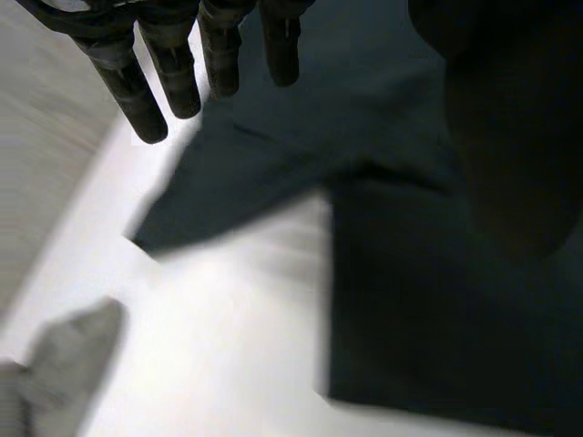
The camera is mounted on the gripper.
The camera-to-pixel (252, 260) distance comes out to 29.8 cm.
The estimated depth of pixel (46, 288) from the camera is 54.4 cm.
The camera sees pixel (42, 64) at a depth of 59.5 cm.
